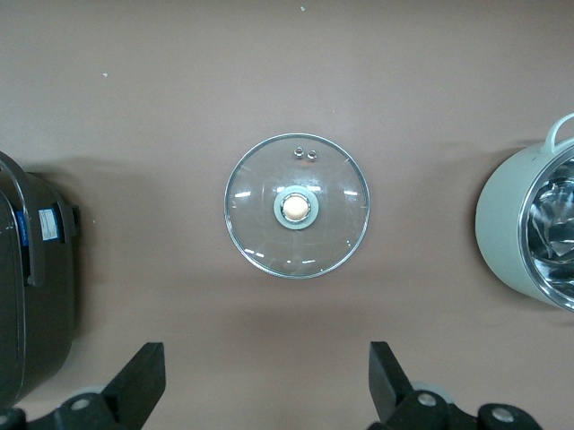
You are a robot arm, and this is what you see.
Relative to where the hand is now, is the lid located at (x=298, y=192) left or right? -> right
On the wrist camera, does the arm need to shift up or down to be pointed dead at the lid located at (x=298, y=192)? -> up
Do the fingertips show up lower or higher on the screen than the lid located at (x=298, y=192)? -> lower
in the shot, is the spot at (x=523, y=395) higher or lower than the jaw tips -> lower
